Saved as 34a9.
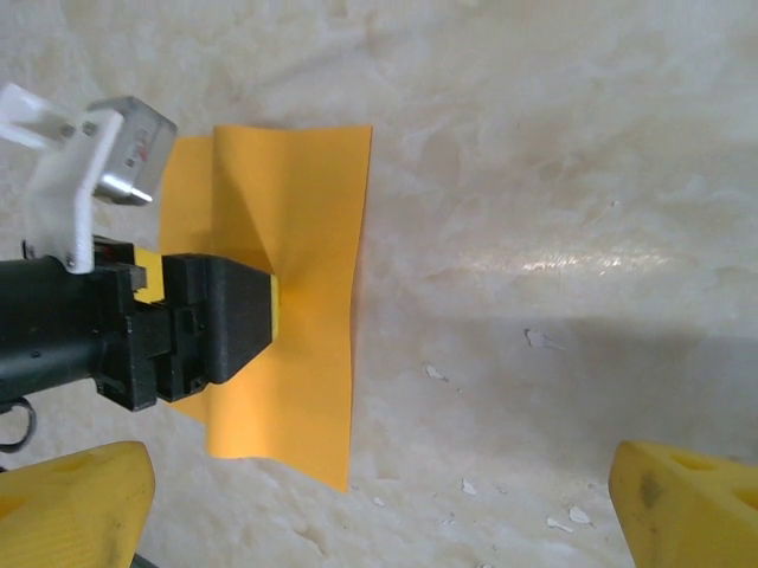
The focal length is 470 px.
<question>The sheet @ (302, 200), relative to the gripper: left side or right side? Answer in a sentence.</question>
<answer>To center on the sheet @ (302, 200), the arm must translate left.</answer>
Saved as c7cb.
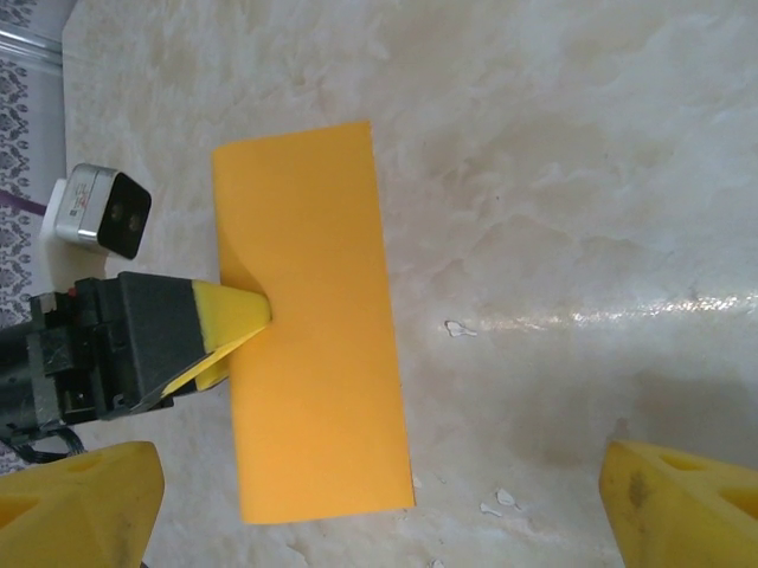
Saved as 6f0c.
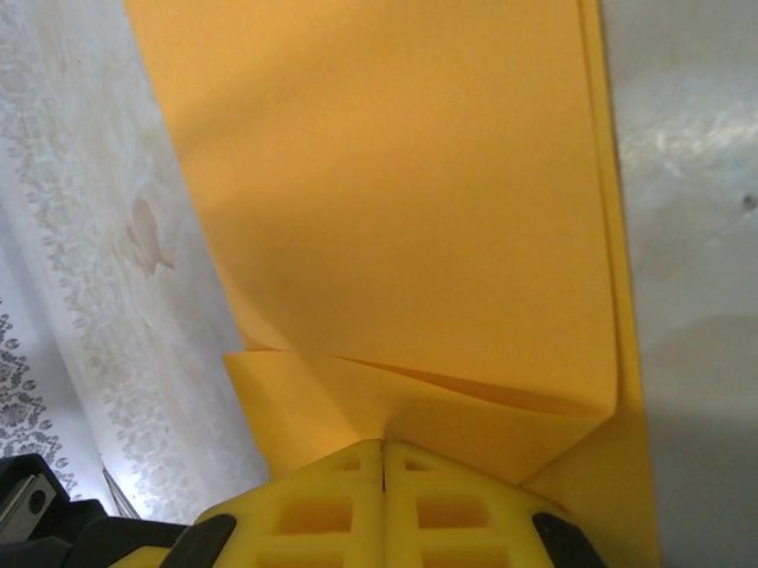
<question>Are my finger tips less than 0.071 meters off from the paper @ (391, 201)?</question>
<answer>yes</answer>
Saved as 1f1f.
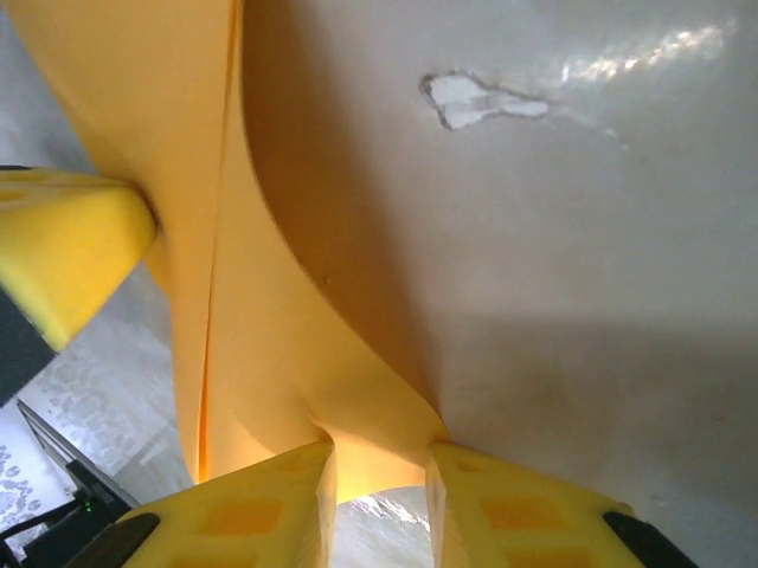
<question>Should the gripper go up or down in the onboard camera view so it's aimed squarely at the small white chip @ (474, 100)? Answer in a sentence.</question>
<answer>Judging by the wrist camera, the tool tip reaches alignment with the small white chip @ (474, 100) by moving up.</answer>
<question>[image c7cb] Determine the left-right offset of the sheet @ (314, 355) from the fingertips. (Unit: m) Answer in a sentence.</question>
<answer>With respect to the gripper tips, the lateral displacement of the sheet @ (314, 355) is 0.033 meters left.</answer>
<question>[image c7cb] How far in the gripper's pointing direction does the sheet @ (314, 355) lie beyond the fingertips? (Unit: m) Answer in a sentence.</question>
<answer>Along the gripper's pointing direction, the sheet @ (314, 355) lies ahead of the fingertips by 0.129 meters.</answer>
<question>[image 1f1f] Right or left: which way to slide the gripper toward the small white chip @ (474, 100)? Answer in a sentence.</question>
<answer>Relative to the gripper, the small white chip @ (474, 100) is on the right.</answer>
